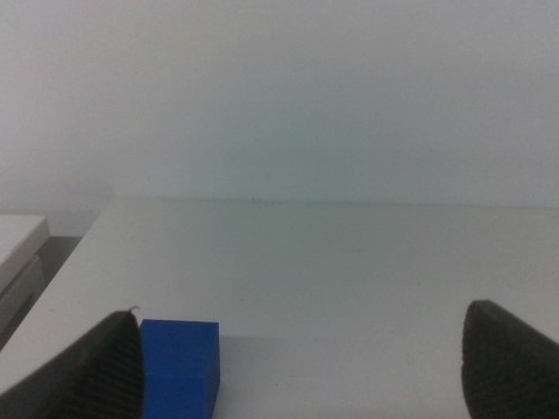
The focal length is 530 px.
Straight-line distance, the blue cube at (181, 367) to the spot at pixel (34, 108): 42 cm.
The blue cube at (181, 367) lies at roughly 31 cm from the camera.
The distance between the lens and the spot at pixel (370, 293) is 47 cm.
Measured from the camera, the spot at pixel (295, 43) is 56 cm away.
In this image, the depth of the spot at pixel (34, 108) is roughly 60 cm.
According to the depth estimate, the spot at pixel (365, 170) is 62 cm from the camera.
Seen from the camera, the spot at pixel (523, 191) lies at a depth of 62 cm.
